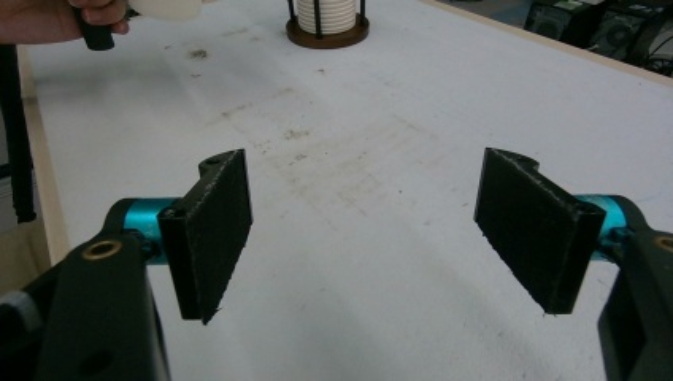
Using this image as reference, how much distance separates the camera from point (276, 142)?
0.288 m

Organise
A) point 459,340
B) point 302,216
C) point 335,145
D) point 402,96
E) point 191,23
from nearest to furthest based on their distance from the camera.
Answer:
point 459,340 < point 302,216 < point 335,145 < point 402,96 < point 191,23

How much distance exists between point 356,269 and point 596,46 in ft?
5.676

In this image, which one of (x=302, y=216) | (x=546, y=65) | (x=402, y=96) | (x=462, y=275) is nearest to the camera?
(x=462, y=275)

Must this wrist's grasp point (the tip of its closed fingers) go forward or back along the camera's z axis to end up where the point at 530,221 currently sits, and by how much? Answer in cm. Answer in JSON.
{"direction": "back", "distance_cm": 2.7}

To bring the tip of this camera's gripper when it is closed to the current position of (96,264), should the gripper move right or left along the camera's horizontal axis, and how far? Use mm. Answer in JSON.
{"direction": "left", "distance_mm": 53}

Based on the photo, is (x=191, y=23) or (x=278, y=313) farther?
(x=191, y=23)

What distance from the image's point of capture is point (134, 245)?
6.8cm

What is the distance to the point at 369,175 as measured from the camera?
0.257 metres

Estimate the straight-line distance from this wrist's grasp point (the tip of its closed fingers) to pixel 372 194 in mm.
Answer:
132

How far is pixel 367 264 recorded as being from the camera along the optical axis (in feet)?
0.668

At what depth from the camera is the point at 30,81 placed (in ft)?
1.231

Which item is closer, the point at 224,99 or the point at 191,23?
the point at 224,99

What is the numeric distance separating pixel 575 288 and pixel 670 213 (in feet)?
0.720

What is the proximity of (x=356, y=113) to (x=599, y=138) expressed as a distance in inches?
7.94

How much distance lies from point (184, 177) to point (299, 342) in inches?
6.14

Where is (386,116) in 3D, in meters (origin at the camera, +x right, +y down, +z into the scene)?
(0.045, -0.066, 0.309)

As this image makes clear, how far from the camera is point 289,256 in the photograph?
0.209 metres

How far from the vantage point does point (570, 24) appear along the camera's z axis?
4.259 feet

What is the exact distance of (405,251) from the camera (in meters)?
0.209

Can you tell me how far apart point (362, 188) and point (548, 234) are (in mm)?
171

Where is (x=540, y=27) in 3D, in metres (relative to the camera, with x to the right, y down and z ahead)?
(0.816, -0.648, 1.367)

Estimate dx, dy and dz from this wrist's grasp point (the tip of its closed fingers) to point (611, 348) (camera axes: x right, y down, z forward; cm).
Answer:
(4.5, 2.5, -4.5)

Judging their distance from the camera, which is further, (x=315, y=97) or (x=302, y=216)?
(x=315, y=97)

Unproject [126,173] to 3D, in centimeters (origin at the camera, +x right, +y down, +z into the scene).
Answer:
(-16.2, -1.2, 26.5)

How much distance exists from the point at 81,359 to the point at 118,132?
0.312 m

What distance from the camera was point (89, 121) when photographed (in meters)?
0.318
